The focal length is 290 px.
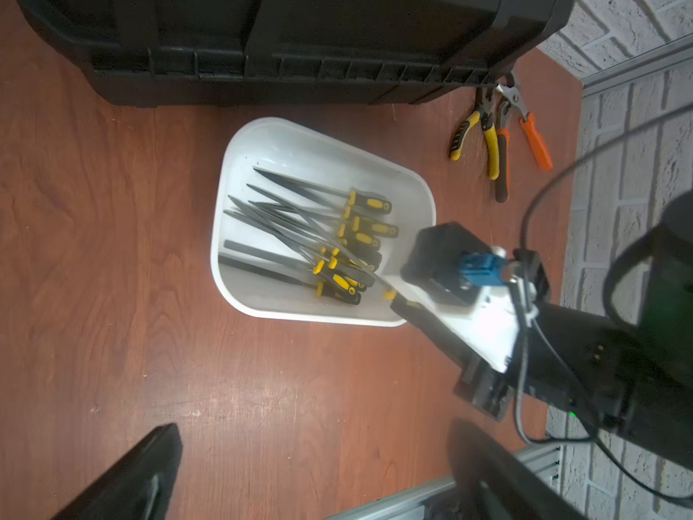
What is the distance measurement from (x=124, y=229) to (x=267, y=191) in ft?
0.459

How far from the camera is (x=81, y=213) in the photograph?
0.748ft

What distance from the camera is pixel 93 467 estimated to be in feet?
0.779

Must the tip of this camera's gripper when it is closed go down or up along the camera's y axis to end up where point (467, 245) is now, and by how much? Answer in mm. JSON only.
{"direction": "up", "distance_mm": 60}

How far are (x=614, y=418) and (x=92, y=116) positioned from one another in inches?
16.13

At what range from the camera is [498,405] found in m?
0.196

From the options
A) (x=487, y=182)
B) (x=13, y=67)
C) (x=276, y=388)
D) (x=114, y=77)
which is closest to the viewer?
(x=114, y=77)

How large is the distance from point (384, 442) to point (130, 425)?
325mm

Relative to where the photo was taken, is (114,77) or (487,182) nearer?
(114,77)

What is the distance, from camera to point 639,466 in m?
0.595

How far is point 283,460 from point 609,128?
86.5cm

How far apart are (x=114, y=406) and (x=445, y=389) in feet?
1.475

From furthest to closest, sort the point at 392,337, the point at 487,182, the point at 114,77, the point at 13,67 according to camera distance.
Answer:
the point at 487,182, the point at 392,337, the point at 13,67, the point at 114,77

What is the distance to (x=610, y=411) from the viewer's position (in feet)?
0.545

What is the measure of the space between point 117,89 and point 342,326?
310mm

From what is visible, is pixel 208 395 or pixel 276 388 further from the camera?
pixel 276 388

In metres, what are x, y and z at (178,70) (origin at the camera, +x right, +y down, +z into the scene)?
(-0.107, -0.113, 0.178)

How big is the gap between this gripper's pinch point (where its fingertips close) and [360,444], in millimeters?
359

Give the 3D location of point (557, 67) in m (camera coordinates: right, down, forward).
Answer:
(0.404, -0.348, 0.620)

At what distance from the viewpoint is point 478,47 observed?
0.905 feet

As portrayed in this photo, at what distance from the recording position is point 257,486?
0.322 meters

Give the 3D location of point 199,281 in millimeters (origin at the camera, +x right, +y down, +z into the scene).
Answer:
(-150, 20, 281)

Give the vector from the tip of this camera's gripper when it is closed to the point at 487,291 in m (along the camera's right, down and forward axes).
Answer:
(0.089, -0.035, 0.082)

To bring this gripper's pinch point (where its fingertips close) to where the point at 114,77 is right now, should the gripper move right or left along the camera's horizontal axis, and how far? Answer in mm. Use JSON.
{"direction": "left", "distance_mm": 129}

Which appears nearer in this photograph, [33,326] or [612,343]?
[612,343]

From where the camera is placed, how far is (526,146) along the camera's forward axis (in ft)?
1.885

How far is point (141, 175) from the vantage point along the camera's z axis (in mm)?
251
